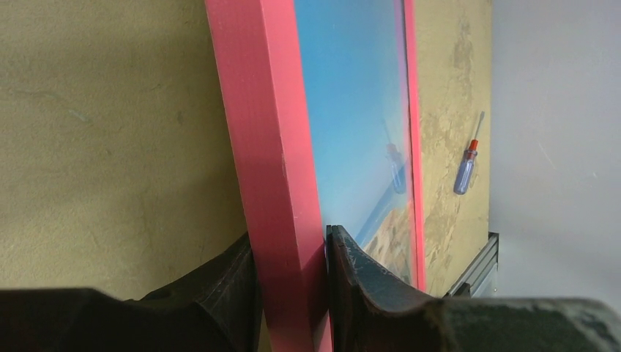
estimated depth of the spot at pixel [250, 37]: 94 millimetres
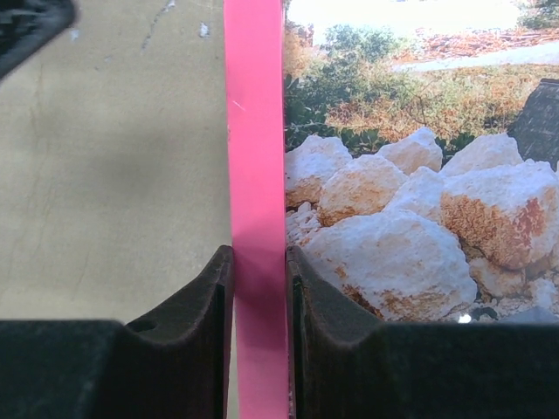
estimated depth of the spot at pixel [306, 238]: 156 millimetres
